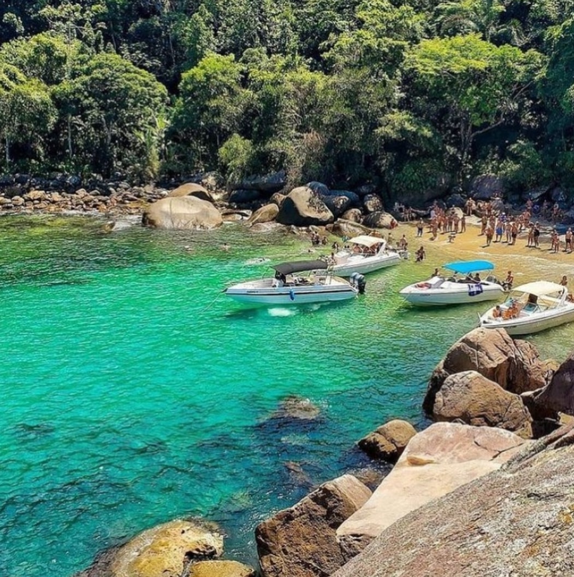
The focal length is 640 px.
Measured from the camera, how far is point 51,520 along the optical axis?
17.0m

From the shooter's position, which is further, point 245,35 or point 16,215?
point 245,35

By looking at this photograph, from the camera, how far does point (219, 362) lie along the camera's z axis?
27.0 m

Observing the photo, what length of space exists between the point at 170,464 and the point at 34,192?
2012 inches

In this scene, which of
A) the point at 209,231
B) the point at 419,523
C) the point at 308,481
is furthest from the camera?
the point at 209,231

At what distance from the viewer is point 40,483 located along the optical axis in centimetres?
1858

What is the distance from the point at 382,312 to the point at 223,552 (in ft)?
62.8

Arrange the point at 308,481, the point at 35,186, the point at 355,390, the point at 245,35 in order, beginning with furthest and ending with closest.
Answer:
the point at 245,35 > the point at 35,186 > the point at 355,390 > the point at 308,481

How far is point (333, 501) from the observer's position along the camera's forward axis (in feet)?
47.0

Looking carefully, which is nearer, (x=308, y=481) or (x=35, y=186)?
(x=308, y=481)

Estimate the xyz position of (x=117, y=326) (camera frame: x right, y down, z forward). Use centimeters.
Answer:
(-819, 184, 3106)

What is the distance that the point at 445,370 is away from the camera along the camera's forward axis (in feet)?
75.4

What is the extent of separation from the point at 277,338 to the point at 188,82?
4417 centimetres

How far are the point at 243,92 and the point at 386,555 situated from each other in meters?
62.1

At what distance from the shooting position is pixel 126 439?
2098 centimetres

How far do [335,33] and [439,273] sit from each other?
45.4m

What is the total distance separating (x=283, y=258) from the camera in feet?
139

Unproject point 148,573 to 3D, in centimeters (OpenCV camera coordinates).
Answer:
(-313, 642, 1453)

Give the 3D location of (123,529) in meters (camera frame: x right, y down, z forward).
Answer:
(-4.19, 6.17, 16.52)

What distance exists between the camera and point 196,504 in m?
17.5

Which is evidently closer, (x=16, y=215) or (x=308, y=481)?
(x=308, y=481)

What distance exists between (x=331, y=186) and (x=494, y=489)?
51.9m

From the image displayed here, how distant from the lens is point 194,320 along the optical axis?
31.8 m
